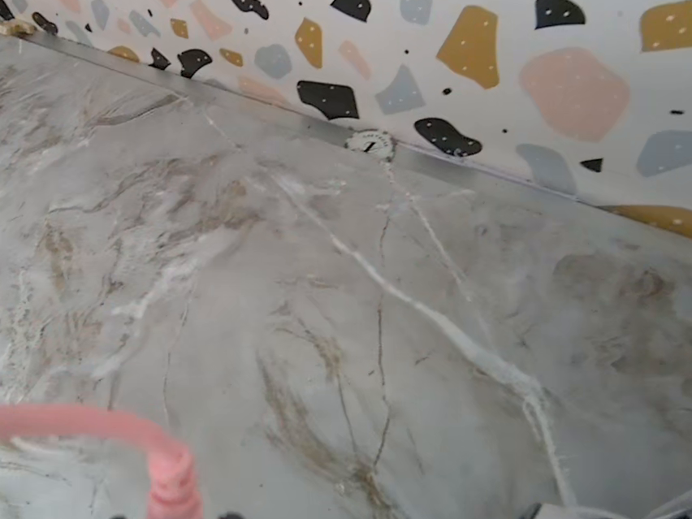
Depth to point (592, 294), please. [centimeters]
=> Somewhere near 37.4 cm.
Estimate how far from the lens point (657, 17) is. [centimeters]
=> It's roughly 33.6 cm from the lens.
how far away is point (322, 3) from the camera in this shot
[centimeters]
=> Estimated at 41.3 cm.
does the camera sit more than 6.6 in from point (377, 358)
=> yes
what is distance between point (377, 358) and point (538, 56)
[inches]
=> About 7.7 in, straight-line.
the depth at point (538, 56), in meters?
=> Roughly 0.377 m.
